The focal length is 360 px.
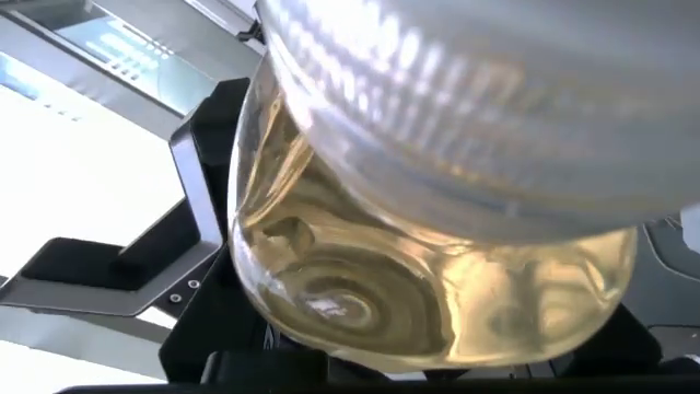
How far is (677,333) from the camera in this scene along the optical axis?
0.992 meters

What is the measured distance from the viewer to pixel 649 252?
115.1 centimetres

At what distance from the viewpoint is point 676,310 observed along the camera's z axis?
40.09 inches
